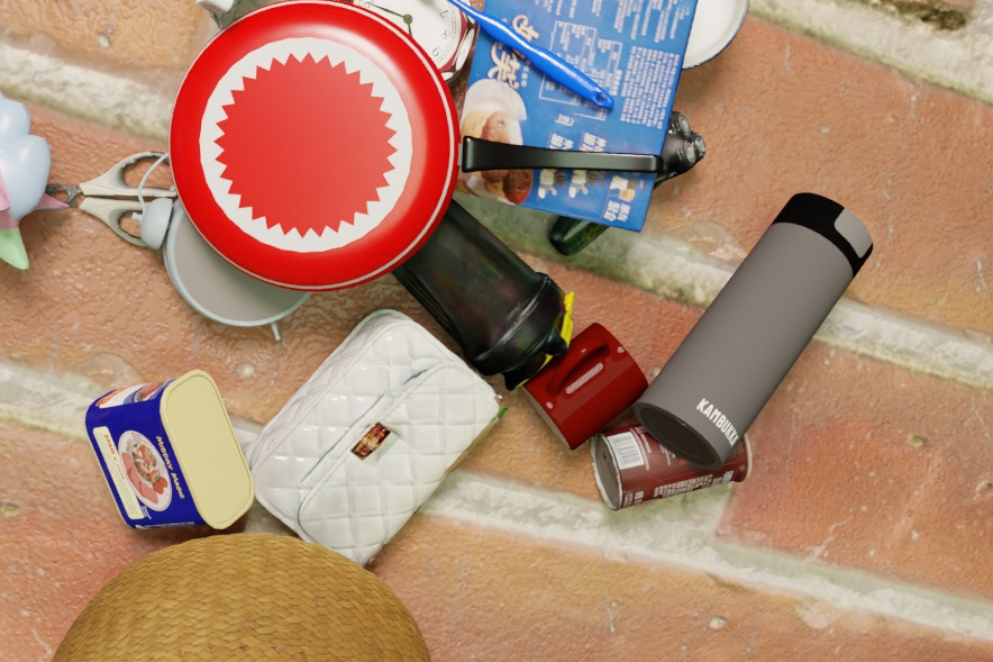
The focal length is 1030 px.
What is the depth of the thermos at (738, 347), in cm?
85.4
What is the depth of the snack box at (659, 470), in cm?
89.0
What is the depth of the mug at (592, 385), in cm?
84.8
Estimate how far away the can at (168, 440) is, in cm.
78.2
